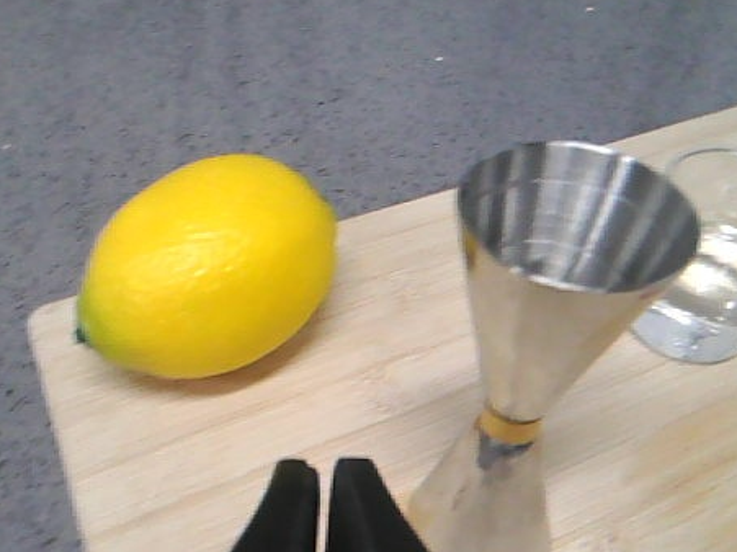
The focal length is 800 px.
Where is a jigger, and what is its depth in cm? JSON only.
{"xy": [577, 234], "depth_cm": 17.5}
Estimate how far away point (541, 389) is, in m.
0.177
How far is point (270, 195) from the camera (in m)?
0.248
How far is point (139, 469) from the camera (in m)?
0.247
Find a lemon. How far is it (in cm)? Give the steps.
Position in the image: (211, 267)
Edge pixels: (98, 352), (314, 190)
Size in pixels = sqrt((314 - 98)^2 + (352 - 190)^2) = 270 px
Real size ≈ 8.4 cm
Distance from the camera = focal length * real size / size in pixels = 800 * 8.4 / 270 = 24.9 cm
